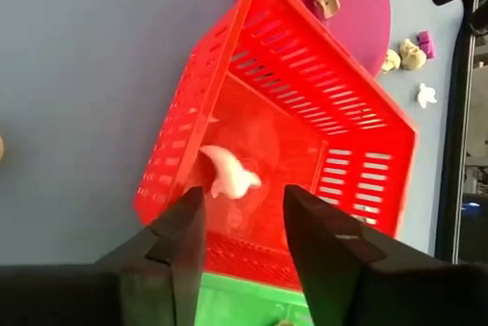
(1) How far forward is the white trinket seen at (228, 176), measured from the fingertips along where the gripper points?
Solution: 5.0 cm
